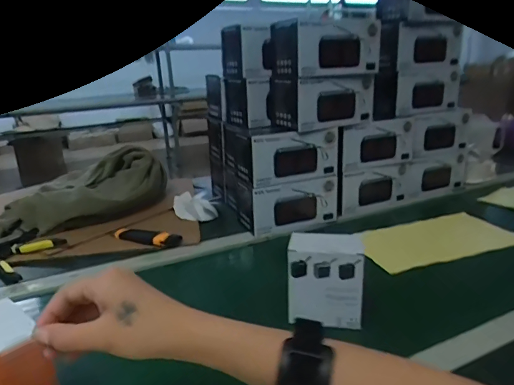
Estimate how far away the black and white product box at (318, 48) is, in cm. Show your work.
Edge pixels: (269, 48), (380, 47)
Real size: about 22.2 cm
Apparent size = sqrt((380 - 269)^2 + (48 - 47)^2) = 111 px
Focal length: about 420 px
Distance from the camera = focal length * real size / apparent size = 420 * 22.2 / 111 = 84.0 cm
